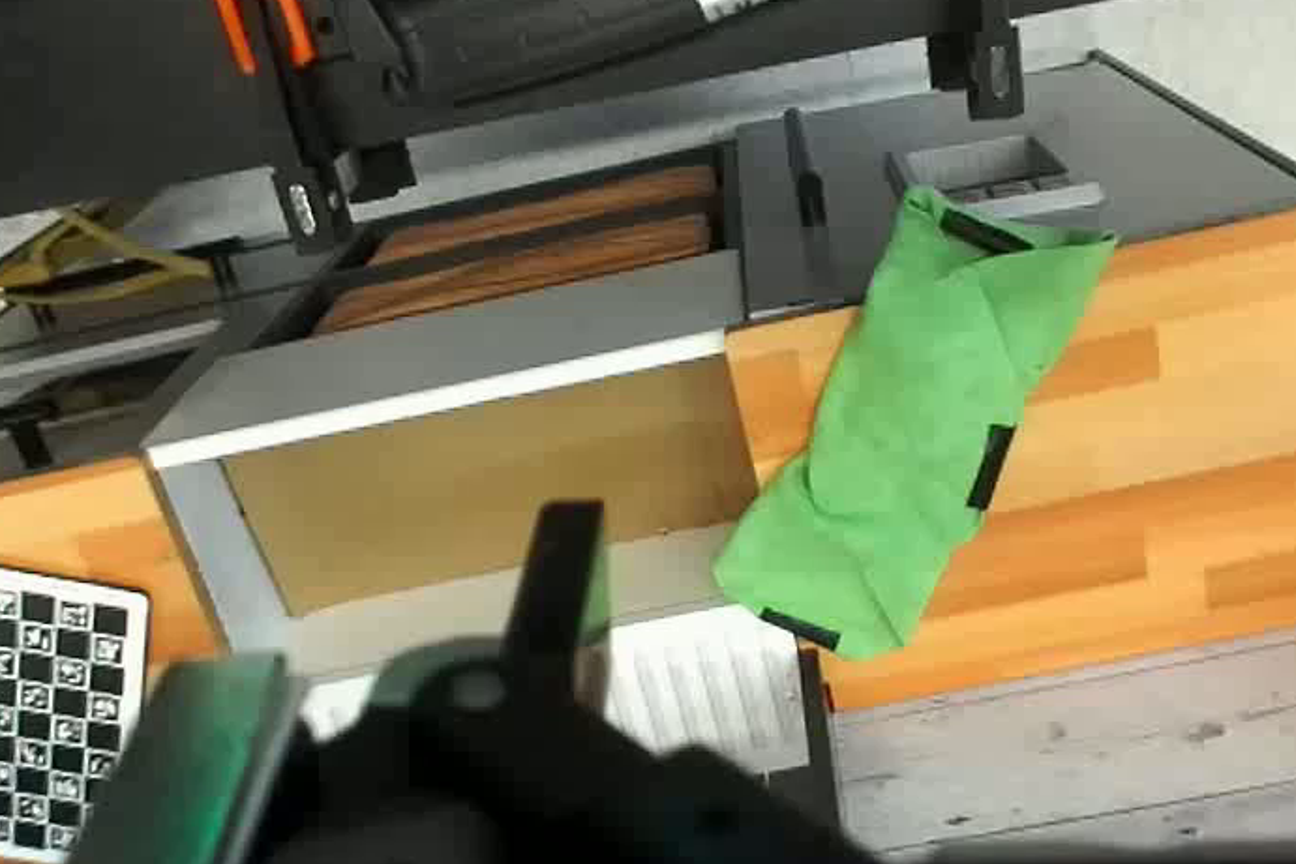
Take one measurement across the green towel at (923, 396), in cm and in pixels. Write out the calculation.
Actual span ≈ 25.4 cm
Edges: (805, 626), (1013, 224)
Span in the image = √((1013 − 805)² + (626 − 224)²) = 453 px
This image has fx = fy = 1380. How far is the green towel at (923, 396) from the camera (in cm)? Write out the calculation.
Distance = focal length × actual span / span in the image = 1380 × 25.4 / 453 = 77.4 cm
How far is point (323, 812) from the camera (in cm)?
10.9
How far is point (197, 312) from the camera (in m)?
1.137
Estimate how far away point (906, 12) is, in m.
0.597
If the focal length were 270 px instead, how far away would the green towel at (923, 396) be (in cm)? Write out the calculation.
Distance = focal length × actual span / span in the image = 270 × 25.4 / 453 = 15.1 cm
